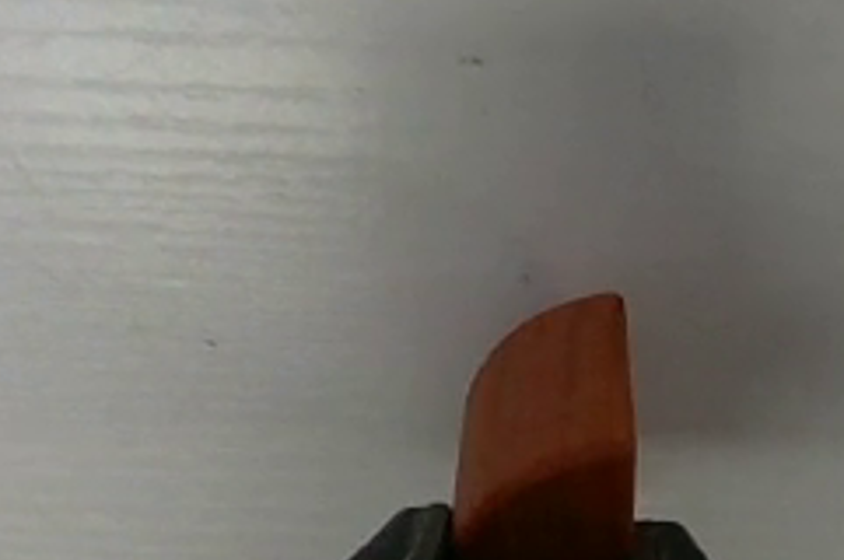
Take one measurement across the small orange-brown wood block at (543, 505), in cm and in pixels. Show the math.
Real size ≈ 1.7 cm
Edge pixels: (456, 502), (631, 508)
Size in pixels = sqrt((631 - 456)^2 + (508 - 502)^2) = 175 px
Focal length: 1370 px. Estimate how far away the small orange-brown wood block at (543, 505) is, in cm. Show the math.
Depth = focal length * real size / size in pixels = 1370 * 1.7 / 175 = 13.3 cm
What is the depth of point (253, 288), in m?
0.156
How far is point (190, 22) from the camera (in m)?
0.140
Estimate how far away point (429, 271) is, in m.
0.155
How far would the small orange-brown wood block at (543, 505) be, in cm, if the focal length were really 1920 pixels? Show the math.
Depth = focal length * real size / size in pixels = 1920 * 1.7 / 175 = 18.7 cm
